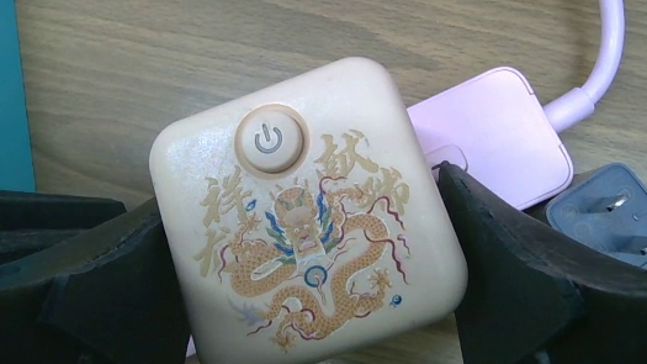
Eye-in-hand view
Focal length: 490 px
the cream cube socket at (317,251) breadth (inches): 2.3
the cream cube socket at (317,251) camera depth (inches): 4.0
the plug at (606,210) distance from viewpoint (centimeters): 15.3
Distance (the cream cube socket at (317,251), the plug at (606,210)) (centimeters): 10.3
